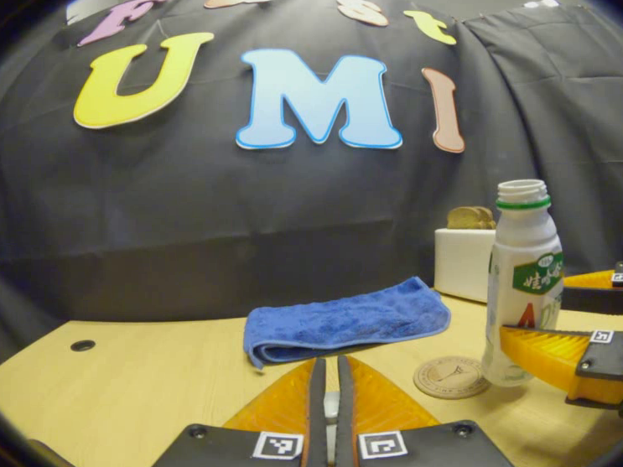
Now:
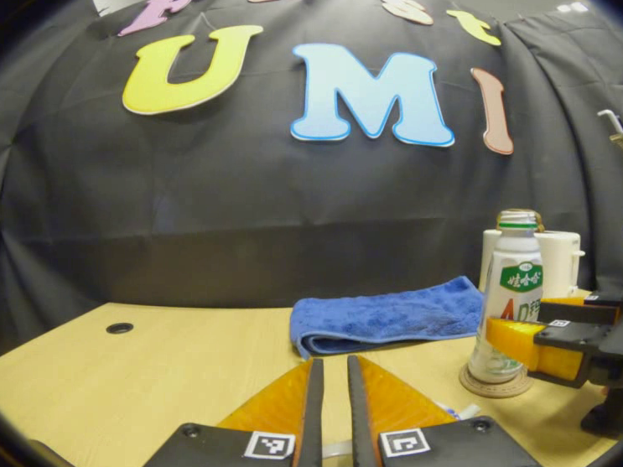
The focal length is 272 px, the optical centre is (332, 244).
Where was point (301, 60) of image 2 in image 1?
[249, 67]
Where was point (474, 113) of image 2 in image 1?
[423, 113]
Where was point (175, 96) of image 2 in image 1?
[123, 109]
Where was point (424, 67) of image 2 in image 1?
[374, 69]
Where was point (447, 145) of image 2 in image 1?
[394, 147]
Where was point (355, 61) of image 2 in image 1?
[304, 66]
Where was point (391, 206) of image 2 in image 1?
[338, 211]
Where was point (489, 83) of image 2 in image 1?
[440, 82]
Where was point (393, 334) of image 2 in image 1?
[345, 339]
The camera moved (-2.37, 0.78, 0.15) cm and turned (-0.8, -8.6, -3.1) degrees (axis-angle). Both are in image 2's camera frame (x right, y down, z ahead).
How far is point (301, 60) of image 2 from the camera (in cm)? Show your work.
Same point in image 1: (249, 67)
Lens distortion: too large to triangulate
Depth ~ 56.3 cm
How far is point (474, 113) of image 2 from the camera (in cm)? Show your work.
Same point in image 1: (423, 113)
Lens distortion: too large to triangulate
Depth ~ 60.4 cm
